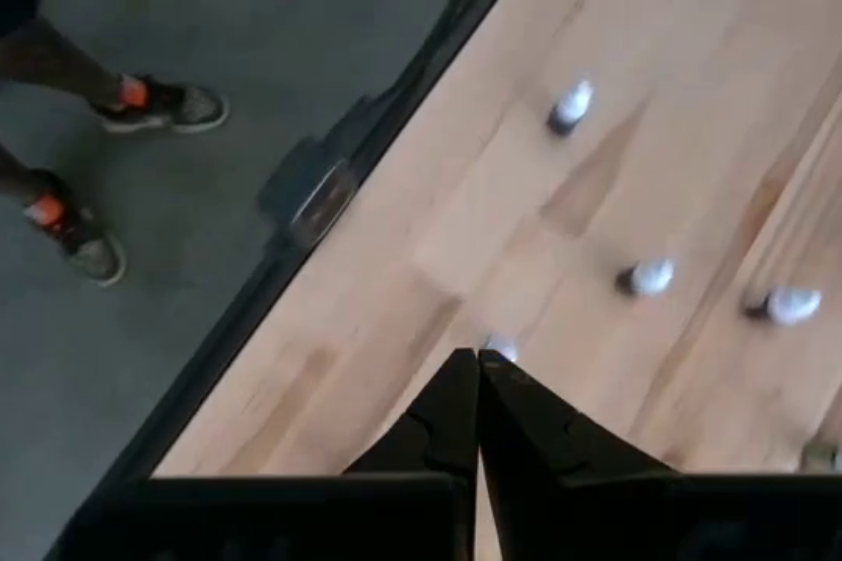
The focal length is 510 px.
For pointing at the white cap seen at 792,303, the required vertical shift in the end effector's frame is down.
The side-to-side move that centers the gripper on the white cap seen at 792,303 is 192 millimeters right.
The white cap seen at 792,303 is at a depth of 281 millimeters.
